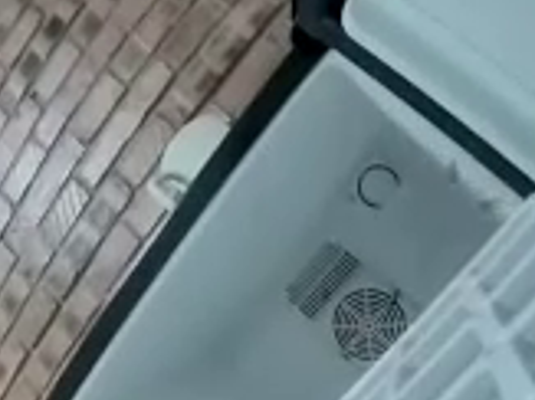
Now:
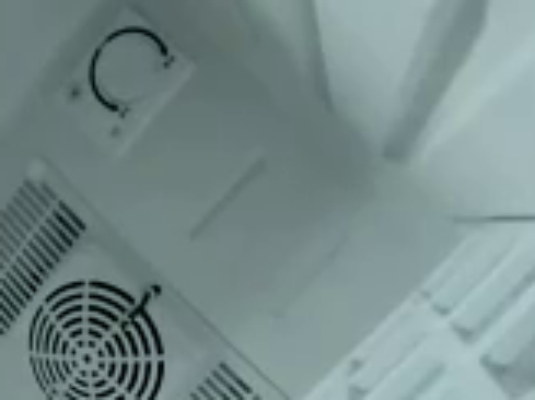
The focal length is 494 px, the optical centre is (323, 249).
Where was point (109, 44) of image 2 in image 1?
[366, 174]
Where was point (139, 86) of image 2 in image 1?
[384, 193]
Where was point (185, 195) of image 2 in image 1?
[412, 245]
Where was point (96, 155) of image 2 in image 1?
[365, 227]
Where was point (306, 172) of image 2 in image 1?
[470, 231]
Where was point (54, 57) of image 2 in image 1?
[336, 178]
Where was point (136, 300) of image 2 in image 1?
[390, 296]
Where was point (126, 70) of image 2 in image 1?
[376, 186]
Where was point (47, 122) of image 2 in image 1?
[336, 215]
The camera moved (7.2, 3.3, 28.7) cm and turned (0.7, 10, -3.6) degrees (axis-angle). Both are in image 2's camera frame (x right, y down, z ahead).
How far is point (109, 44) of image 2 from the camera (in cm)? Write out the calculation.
Match in image 1: (366, 174)
Lens distortion: too large to triangulate
Depth by eye ≈ 24.0 cm
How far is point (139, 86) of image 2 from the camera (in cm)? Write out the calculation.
Match in image 1: (384, 193)
Lens distortion: too large to triangulate
Depth by eye ≈ 24.2 cm
